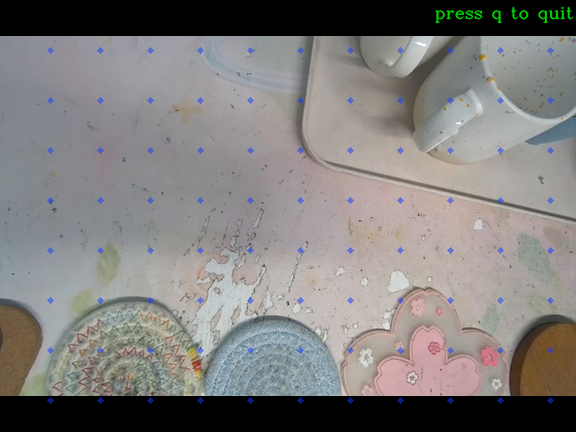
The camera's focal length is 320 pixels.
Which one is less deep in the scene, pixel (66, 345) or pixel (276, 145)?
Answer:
pixel (66, 345)
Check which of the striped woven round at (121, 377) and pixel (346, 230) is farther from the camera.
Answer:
pixel (346, 230)
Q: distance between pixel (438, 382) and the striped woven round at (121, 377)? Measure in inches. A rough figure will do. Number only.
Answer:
10
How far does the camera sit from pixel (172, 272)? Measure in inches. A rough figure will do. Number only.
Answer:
10
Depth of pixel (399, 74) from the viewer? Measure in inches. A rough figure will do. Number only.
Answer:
9
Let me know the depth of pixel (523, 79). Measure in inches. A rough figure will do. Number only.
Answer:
11
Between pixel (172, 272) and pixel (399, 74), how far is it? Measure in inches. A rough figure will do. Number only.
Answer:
9
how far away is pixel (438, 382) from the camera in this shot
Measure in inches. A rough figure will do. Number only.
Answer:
11
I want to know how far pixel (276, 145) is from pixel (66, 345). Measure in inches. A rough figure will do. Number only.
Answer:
8
